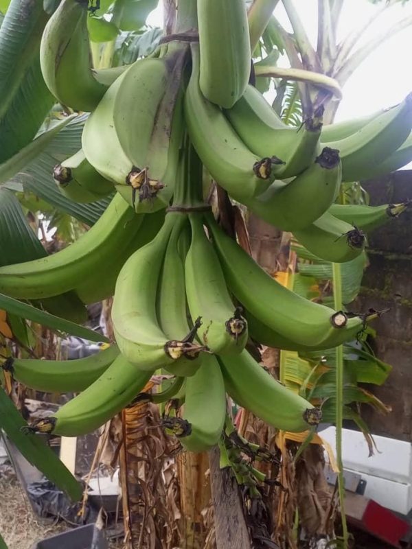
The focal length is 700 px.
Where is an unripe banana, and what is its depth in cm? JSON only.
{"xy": [141, 130], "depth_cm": 74.8}
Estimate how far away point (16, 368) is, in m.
0.844
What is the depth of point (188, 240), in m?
0.858
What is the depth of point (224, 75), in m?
0.748
